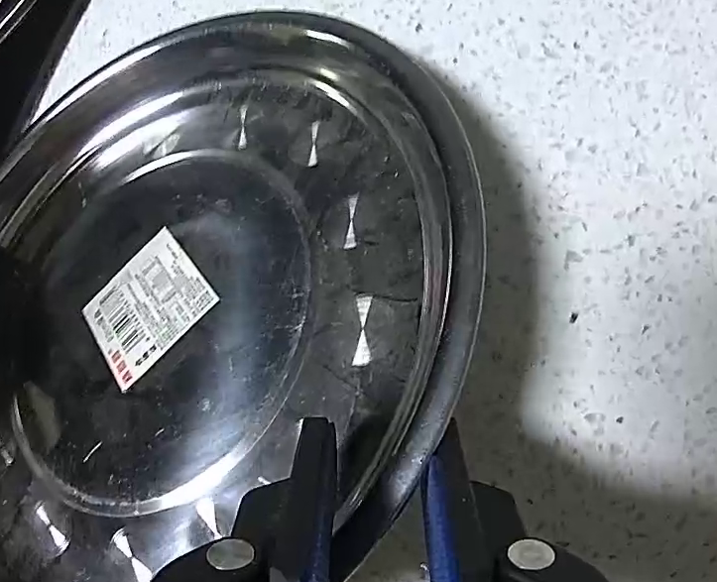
- The spot at [143, 116]: more than 14 in from the lens or not?
- Nope.
- Under 1 in from the camera, the spot at [299, 529]?
- Nope.
- How far does the spot at [642, 7] lie from the point of view of this shot in inches?
- Approx. 5.9 in.
- Please tell me the depth of the spot at [625, 273] as seen from the camera. [inches]
- Approx. 5.3 in.
- Estimate depth: the spot at [115, 255]. [inches]
- Approx. 7.2 in.
- Estimate how far from the lens the spot at [320, 227] is. [inches]
- Approx. 6.1 in.
